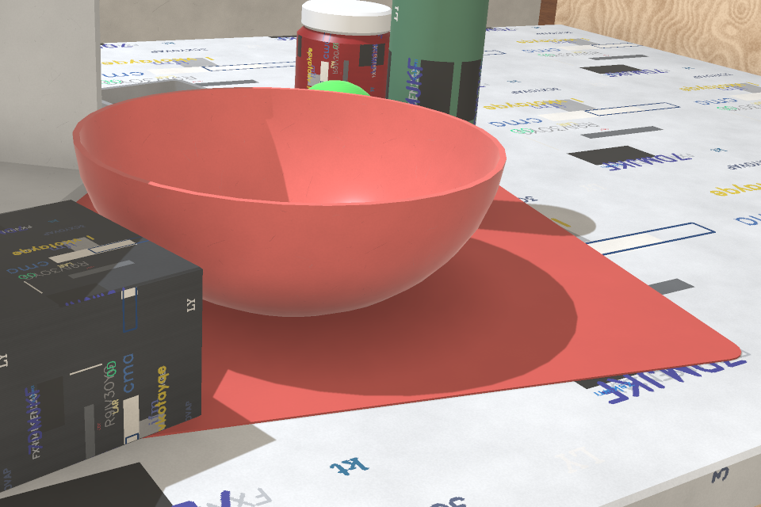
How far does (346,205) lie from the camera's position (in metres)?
0.404

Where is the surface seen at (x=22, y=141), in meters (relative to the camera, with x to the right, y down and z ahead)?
(-0.212, -0.066, 0.627)

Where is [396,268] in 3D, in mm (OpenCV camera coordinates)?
(7, 6, 436)

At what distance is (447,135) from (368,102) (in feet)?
0.176

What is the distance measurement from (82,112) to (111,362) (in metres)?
0.300

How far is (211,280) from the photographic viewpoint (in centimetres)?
43.1

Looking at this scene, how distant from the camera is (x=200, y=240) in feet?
1.357

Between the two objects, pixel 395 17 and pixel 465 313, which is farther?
pixel 395 17

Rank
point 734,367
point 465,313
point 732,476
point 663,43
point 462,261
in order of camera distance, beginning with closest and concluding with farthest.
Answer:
1. point 732,476
2. point 734,367
3. point 465,313
4. point 462,261
5. point 663,43

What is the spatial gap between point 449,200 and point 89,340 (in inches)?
6.16

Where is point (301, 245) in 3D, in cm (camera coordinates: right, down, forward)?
(-3.0, -0.3, 41.0)

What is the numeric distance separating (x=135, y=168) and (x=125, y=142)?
0.014 metres

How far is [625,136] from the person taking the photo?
83.4cm

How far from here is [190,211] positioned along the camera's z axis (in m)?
0.407

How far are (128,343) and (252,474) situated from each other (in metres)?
0.061

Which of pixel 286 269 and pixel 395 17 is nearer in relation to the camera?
pixel 286 269

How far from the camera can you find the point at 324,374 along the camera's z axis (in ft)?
1.408

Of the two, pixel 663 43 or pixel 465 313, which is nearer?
pixel 465 313

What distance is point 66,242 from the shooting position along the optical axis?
0.381 metres

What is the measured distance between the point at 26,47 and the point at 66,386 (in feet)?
1.064

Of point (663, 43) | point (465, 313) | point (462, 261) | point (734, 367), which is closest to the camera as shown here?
point (734, 367)

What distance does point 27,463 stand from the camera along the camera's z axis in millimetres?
342

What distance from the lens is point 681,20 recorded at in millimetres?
1194
